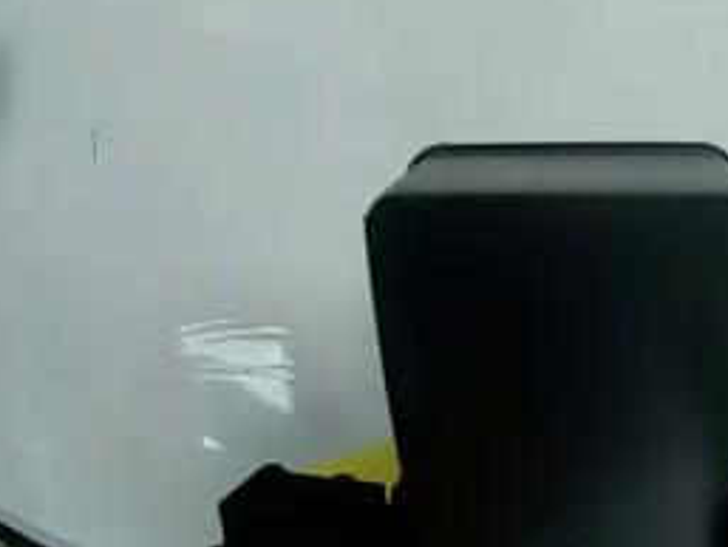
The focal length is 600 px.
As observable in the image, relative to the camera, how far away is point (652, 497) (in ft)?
0.236

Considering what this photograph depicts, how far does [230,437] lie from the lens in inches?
9.77

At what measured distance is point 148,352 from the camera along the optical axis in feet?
0.846

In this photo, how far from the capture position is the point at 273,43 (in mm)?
204

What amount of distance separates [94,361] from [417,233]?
0.257 m

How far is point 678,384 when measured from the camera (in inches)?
2.56

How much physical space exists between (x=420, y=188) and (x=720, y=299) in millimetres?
38

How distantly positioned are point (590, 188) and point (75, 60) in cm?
26.6

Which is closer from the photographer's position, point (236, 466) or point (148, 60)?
point (148, 60)

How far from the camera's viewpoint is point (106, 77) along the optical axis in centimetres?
24.2

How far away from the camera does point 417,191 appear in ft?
0.226

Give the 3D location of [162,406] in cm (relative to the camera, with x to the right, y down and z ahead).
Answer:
(-9.6, 6.1, 26.2)

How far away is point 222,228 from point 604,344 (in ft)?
0.600

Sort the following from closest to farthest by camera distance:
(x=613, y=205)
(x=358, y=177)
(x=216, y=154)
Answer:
(x=613, y=205) < (x=358, y=177) < (x=216, y=154)

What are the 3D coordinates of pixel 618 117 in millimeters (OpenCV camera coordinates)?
(75, -47, 162)

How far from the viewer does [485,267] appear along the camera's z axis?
68 mm

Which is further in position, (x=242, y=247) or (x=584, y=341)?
(x=242, y=247)

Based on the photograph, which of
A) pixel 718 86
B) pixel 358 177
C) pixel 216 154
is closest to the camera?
pixel 718 86

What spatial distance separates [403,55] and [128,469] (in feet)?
0.794

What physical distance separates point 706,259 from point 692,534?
0.145 ft

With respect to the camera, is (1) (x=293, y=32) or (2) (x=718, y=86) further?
(1) (x=293, y=32)

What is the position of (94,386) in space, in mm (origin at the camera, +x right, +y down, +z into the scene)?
(-142, 58, 281)

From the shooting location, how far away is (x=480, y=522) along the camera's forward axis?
81 millimetres
